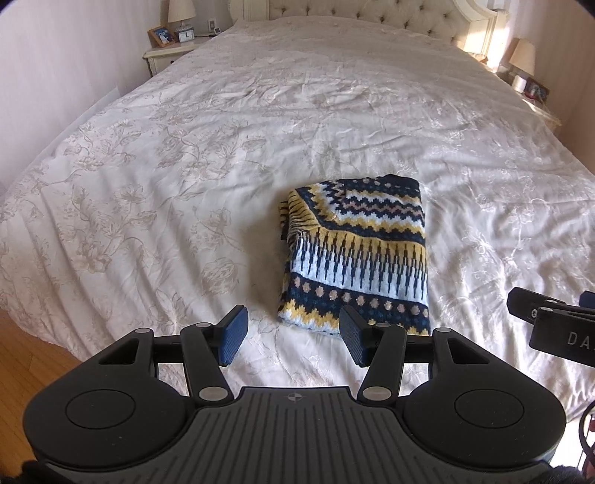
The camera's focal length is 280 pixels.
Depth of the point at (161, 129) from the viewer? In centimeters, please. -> 56.4 cm
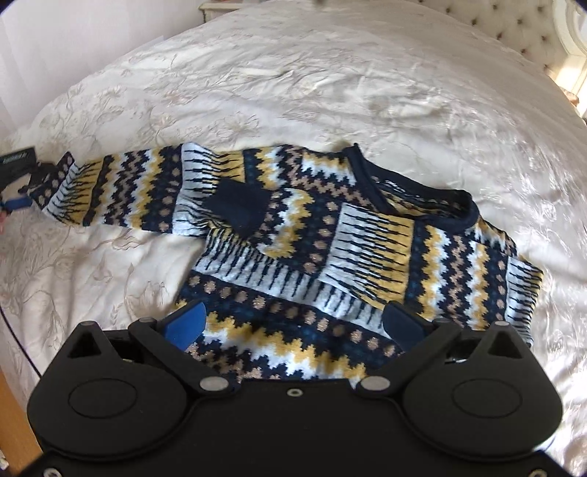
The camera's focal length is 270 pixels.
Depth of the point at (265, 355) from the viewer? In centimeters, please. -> 21.7 cm
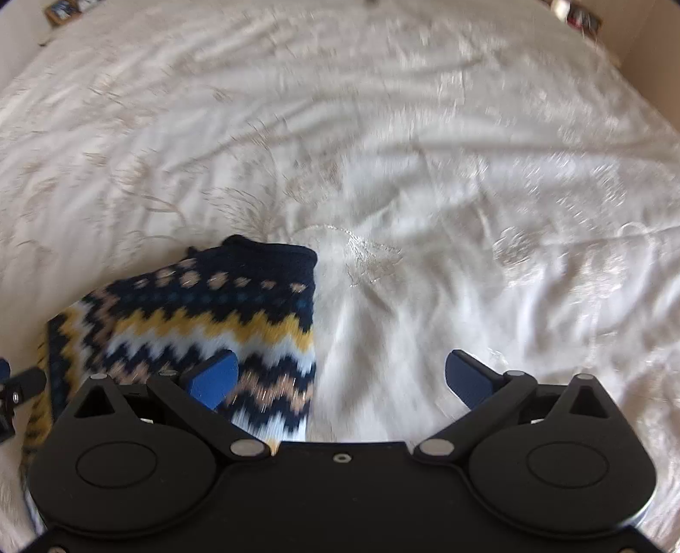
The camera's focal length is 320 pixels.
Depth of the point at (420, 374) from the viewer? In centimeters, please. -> 21.6 cm
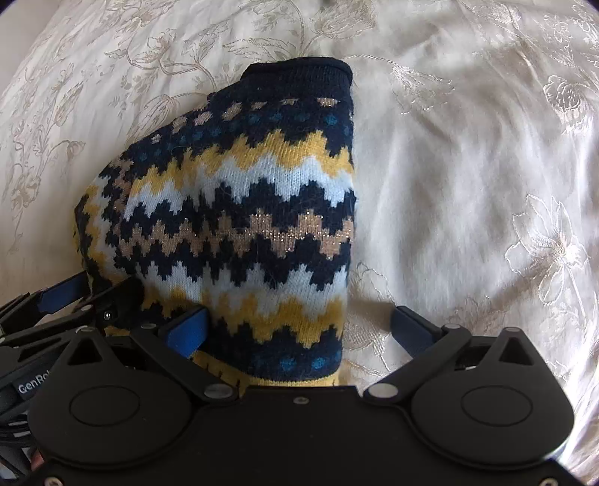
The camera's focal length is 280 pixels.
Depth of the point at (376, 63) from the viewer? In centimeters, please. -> 15.6 cm
